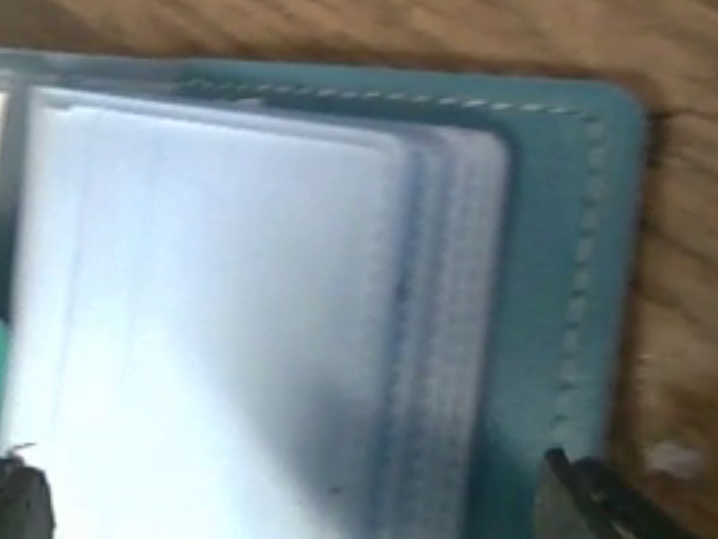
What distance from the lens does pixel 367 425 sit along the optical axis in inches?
4.63

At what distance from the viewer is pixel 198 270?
128 millimetres

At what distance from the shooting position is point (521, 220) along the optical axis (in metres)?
0.109

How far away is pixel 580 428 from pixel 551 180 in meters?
0.025

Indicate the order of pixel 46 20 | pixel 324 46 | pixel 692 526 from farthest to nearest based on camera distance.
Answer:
pixel 46 20 → pixel 324 46 → pixel 692 526

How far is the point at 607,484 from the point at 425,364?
0.093 ft

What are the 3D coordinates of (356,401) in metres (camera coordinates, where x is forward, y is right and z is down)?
(0.118, -0.001, 0.014)

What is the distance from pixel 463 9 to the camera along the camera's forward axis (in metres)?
0.113

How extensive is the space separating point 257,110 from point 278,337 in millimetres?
27

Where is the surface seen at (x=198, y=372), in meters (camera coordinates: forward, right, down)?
(0.128, -0.020, 0.012)

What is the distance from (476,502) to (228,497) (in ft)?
0.104

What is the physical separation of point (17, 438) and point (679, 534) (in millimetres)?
94

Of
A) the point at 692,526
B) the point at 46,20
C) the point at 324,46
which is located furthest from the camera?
the point at 46,20

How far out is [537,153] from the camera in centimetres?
10.8

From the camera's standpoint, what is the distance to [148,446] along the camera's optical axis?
0.434 feet

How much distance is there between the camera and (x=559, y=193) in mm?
107

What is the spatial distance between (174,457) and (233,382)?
0.013m

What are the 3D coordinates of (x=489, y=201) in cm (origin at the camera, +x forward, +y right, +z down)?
(11.0, 1.3, -0.7)

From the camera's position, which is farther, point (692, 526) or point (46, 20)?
point (46, 20)

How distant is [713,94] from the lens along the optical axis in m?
0.099

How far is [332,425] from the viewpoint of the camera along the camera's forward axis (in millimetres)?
120

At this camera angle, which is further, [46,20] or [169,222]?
[46,20]

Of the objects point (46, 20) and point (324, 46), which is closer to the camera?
point (324, 46)
